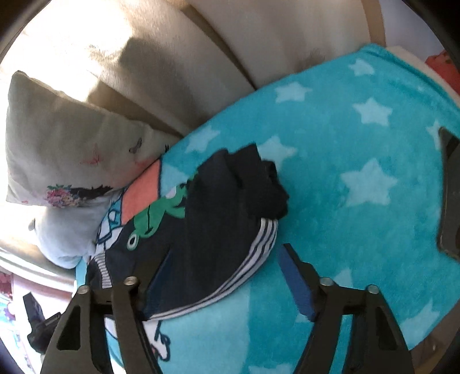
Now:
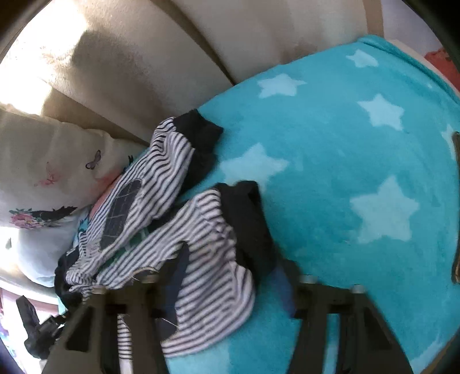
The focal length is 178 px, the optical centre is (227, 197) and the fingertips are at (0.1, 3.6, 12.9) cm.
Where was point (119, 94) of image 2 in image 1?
[160, 93]
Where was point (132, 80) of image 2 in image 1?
[171, 83]
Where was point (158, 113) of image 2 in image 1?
[193, 111]
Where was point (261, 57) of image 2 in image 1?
[277, 67]
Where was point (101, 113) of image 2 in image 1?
[144, 107]
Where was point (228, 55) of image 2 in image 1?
[250, 65]
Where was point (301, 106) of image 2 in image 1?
[308, 108]
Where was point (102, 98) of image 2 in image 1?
[146, 95]
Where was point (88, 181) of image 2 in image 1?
[128, 164]
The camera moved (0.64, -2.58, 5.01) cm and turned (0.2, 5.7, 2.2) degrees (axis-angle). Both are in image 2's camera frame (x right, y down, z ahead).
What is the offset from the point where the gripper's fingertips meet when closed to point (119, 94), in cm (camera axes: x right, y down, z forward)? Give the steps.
In image 1: (160, 93)
Lens distortion: too large to triangulate
Estimated depth ~ 16.7 cm
Right of the camera ~ -13.9 cm
Down from the camera ~ -13.1 cm
From the fingertips = (right, down, depth) - fingertips = (-13.9, -13.1, 16.7) - (0.1, 3.6, 12.9) = (-14.0, -16.7, 3.8) cm
Between the fingers? no
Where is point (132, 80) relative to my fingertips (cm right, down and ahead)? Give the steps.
In image 1: (171, 83)
Lens distortion: too large to triangulate
Estimated depth ~ 16.1 cm
Right of the camera ~ -11.8 cm
Down from the camera ~ -14.4 cm
From the fingertips = (right, down, depth) - fingertips = (-11.8, -14.4, 16.1) - (0.1, 3.6, 12.9) = (-11.9, -18.0, 3.2) cm
Between the fingers? no
